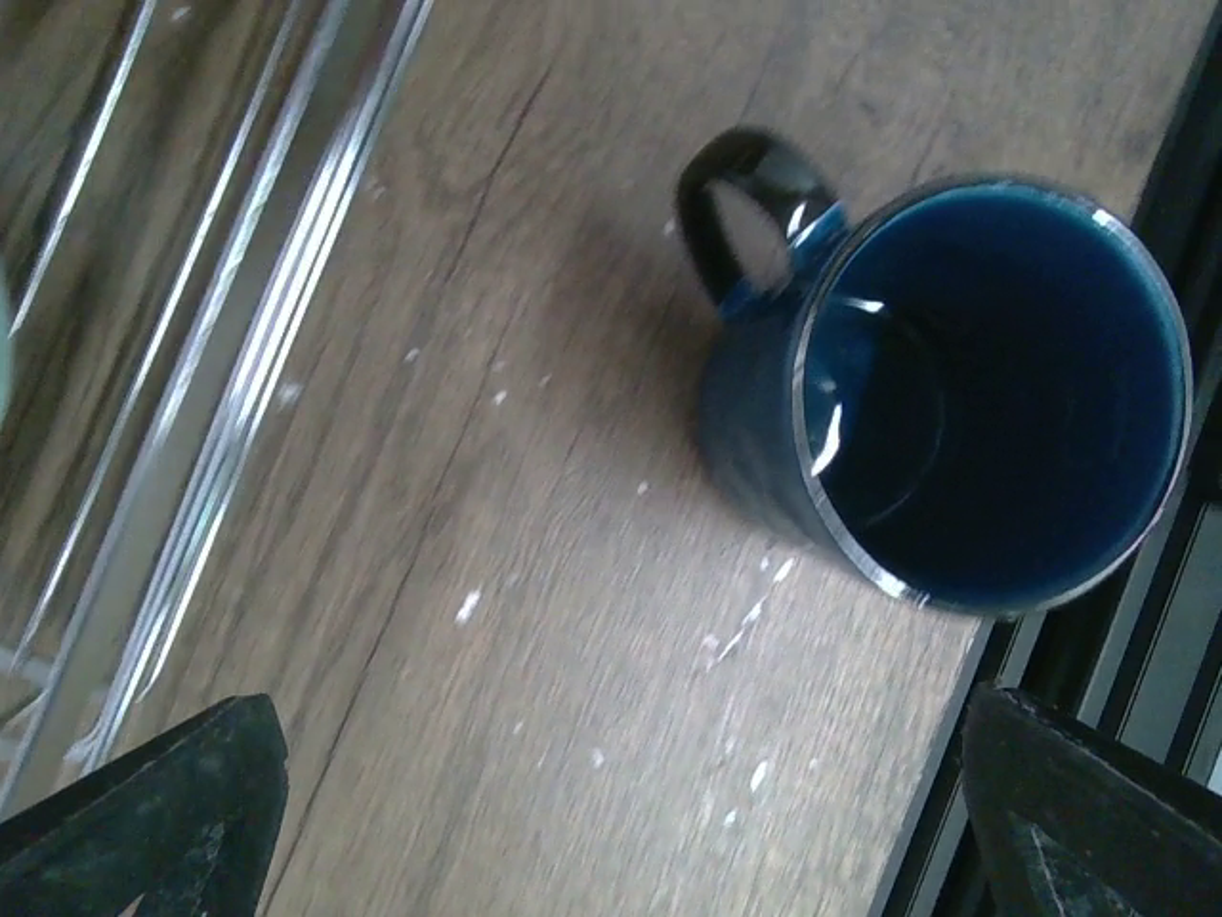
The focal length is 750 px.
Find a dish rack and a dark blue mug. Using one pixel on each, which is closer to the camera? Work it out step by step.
Dish rack: pixel (180, 314), depth ≈ 20.1 cm
Dark blue mug: pixel (951, 405), depth ≈ 22.5 cm
Comparison: 20.1 < 22.5
Closer to the camera: dish rack
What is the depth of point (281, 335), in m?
0.205
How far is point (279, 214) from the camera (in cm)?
20.4
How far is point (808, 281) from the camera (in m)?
0.147
